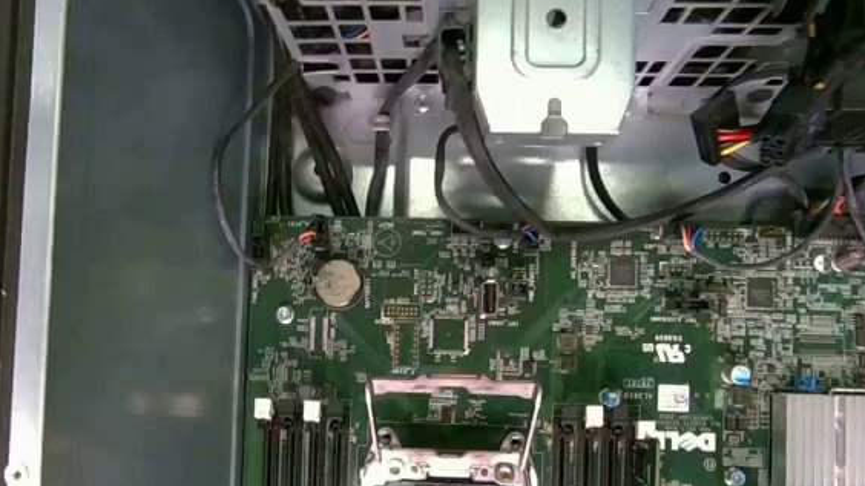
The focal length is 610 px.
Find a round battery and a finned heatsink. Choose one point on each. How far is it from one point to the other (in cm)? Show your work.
Round battery: pixel (335, 282), depth ≈ 26.2 cm
Finned heatsink: pixel (830, 443), depth ≈ 24.3 cm
Gap across the image ≈ 21.3 cm
Depth gap = 26.2 − 24.3 = 1.9 cm
Total distance = √(gap across the image² + depth gap²) = √(21.3² + 1.9²) = 21.4 cm
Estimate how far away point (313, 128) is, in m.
0.277
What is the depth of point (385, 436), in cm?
26.3
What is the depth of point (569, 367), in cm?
26.0
